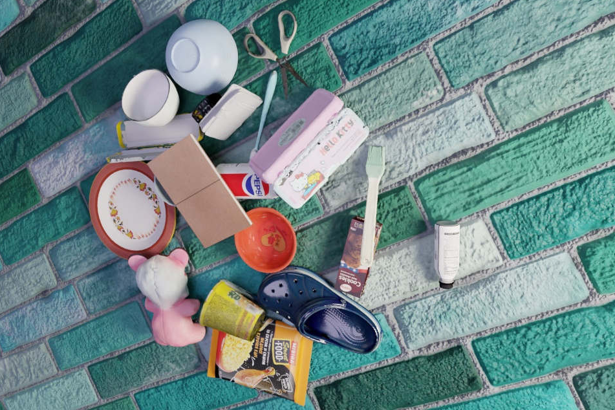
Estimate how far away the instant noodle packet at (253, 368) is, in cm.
121.9
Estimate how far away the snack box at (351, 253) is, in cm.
110.0
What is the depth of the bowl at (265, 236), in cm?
116.4
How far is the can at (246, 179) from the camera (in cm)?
115.0
